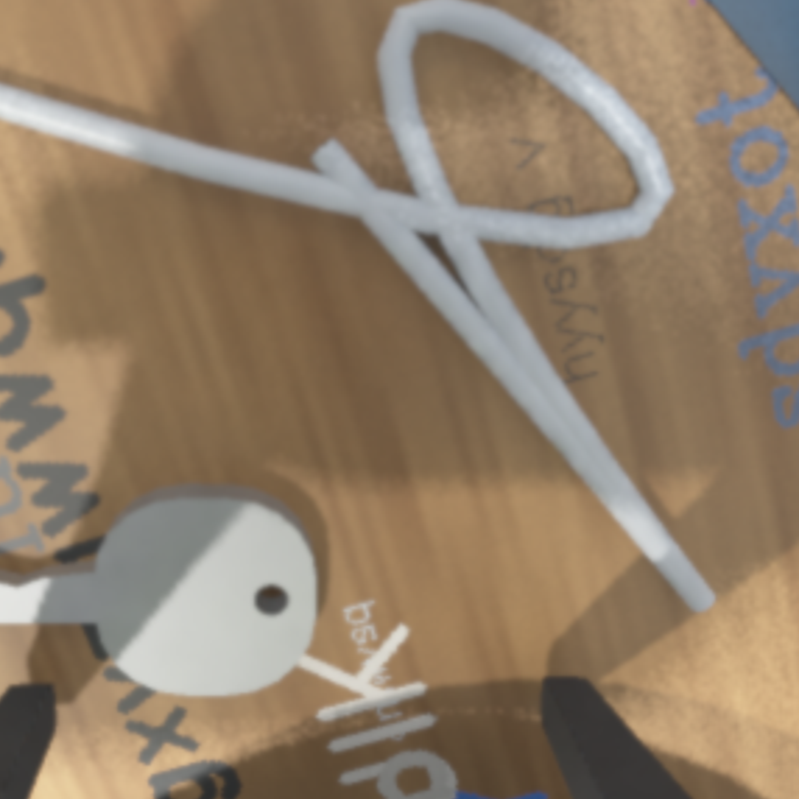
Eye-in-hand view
Sideways, where's the key compared to the fingertips? (Unit: mm)
Answer: Should be 17 millimeters to the left.
how far up or down should you move the gripper, in its own frame, to line up on the key? (Unit: mm)
Answer: Estimate: 15 millimeters up.
Say the depth of the key. (Unit: mm)
Answer: About 95 millimeters.
